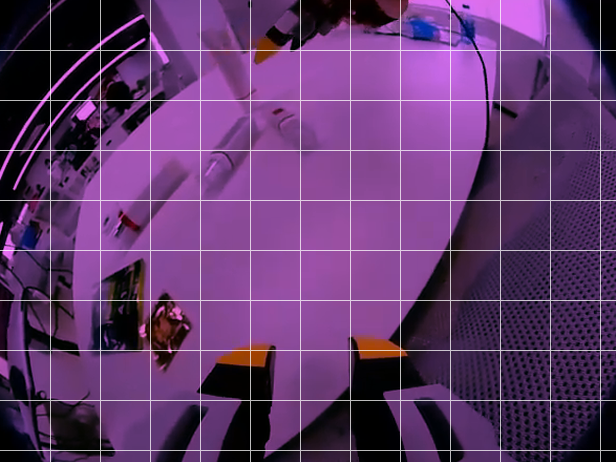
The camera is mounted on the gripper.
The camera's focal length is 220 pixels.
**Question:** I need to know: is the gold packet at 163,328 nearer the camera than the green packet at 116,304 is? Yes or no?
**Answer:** yes

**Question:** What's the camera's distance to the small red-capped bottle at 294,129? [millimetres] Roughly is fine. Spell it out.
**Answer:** two hundred thirty-seven millimetres

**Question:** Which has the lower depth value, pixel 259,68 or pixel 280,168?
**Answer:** pixel 280,168

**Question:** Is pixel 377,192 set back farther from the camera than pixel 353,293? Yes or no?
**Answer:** yes

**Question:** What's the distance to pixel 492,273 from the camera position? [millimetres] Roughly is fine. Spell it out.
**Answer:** one hundred twenty-nine millimetres

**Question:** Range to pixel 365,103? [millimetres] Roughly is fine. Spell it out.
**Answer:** two hundred eighty-four millimetres

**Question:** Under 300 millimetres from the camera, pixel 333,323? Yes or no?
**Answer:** yes

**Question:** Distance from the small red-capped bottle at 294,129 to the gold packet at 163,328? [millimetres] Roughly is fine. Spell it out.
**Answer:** two hundred fifty-six millimetres

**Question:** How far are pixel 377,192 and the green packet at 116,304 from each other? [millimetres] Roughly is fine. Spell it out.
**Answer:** three hundred forty millimetres

